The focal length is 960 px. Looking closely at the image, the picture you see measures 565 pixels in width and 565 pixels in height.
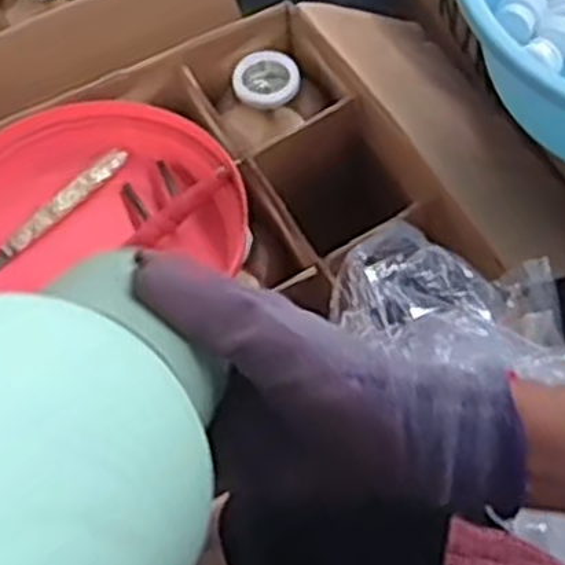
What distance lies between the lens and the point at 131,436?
0.289 m

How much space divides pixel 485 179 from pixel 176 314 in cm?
48.9

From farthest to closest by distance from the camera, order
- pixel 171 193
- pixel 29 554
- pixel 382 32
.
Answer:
1. pixel 382 32
2. pixel 171 193
3. pixel 29 554

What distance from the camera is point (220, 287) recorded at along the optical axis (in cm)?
36.2

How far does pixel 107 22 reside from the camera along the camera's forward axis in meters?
0.907

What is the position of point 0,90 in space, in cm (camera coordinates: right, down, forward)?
(-25.5, -17.6, 88.8)

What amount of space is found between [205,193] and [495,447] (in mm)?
423

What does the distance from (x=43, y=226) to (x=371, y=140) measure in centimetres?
28.5

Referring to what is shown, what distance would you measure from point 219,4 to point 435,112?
0.827 ft

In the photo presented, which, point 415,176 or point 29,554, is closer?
point 29,554

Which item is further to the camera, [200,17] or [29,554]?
[200,17]

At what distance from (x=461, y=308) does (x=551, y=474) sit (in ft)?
0.901

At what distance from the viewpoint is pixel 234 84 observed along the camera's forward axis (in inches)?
32.60

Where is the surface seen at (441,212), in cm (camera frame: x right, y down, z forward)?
(13.2, -5.8, 78.5)

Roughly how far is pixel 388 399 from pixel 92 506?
0.134 m

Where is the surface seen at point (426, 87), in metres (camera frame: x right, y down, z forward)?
(0.133, -0.180, 0.863)

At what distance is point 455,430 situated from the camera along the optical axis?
36.7 cm

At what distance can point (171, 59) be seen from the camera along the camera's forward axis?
84.0cm

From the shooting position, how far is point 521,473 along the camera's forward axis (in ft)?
1.206

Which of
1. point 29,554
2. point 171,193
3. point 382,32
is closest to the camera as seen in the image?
point 29,554

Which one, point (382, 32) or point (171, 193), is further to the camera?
point (382, 32)

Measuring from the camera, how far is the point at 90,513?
0.264 metres

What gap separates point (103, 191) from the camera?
781 mm
